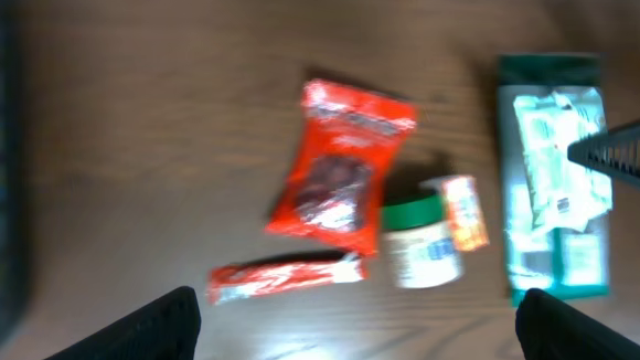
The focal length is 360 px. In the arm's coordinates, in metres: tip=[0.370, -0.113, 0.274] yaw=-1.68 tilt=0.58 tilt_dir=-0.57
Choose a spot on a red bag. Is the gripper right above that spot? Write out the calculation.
Red bag: at (361, 123)
Where the gripper would land: (279, 230)
Gap right in the picture ≈ 0.076 m
Gap up in the picture ≈ 0.105 m
Picture right, in the arm's axes = (cos(yaw), sin(yaw)) = (cos(-1.68), sin(-1.68)) = (-0.109, -0.994)
Picture up, in the arm's axes = (-sin(yaw), cos(yaw)) = (0.994, -0.109)
Move = gap right * picture right + gap up * picture up = 0.076 * (-0.109, -0.994) + 0.105 * (0.994, -0.109) = (0.096, -0.087) m
New position = tip + move = (0.370, -0.113) + (0.096, -0.087) = (0.466, -0.200) m
Length of the move = sqrt(0.096^2 + (-0.087)^2) = 0.130 m
Lined up (within 0.02 m)? 0.130 >= 0.02, so no
